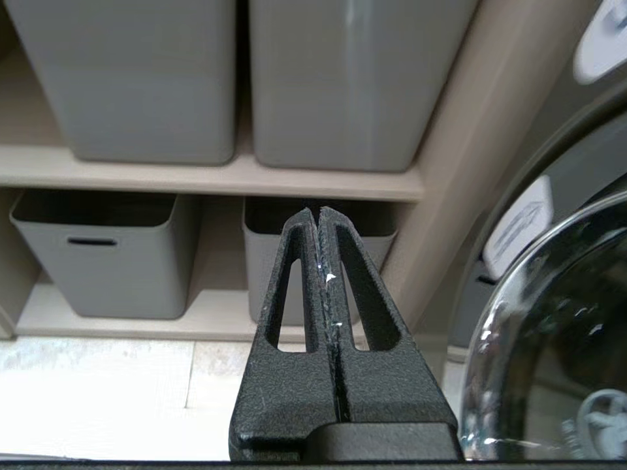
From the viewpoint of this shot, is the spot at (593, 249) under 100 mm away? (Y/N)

N

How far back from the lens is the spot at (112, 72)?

466 mm

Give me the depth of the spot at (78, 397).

769 mm

